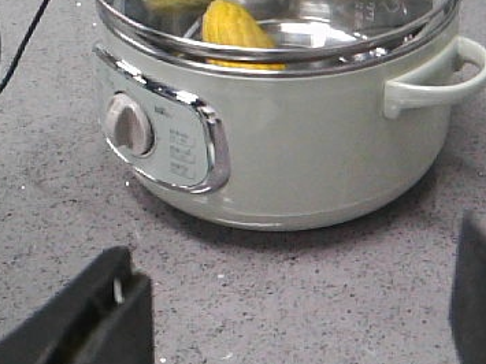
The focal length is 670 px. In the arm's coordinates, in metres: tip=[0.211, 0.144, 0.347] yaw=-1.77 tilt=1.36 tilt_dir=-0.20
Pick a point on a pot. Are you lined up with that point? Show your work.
Pot: at (277, 137)
Going straight down, the gripper lands: below the image
Gap right in the image ≈ -0.010 m
Gap up in the image ≈ 0.222 m
Image right, in the arm's axes = (cos(yaw), sin(yaw)) = (cos(-1.77), sin(-1.77)) = (-0.198, -0.980)
Image up, in the arm's axes = (-sin(yaw), cos(yaw)) = (0.980, -0.198)
Move = gap right · image right + gap up · image up = -0.010 · (-0.198, -0.980) + 0.222 · (0.980, -0.198) = (0.220, -0.034) m
New position = tip + move = (0.211, 0.144) + (0.220, -0.034) = (0.431, 0.110) m
Length of the move = √(0.220² + (-0.034)²) = 0.223 m
Lined up (within 0.02 m)? 0.223 ≥ 0.02, so no
